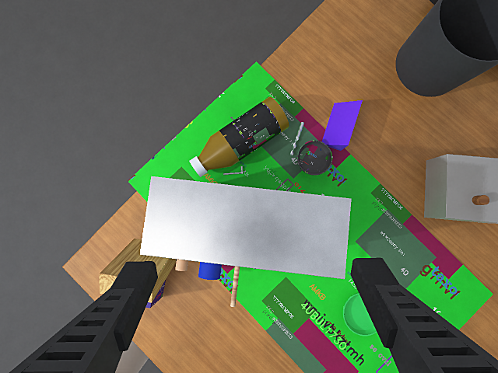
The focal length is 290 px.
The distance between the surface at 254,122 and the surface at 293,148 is 9 centimeters.
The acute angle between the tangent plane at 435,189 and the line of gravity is 0°.
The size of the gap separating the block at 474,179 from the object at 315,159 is 16 centimeters.
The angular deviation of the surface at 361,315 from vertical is 90°.
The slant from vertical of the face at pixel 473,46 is 3°.
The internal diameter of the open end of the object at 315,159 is 5 centimeters.
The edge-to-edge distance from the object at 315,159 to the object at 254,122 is 4 centimeters.
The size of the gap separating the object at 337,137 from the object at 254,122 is 6 centimeters.
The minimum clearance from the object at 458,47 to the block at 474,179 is 10 centimeters.
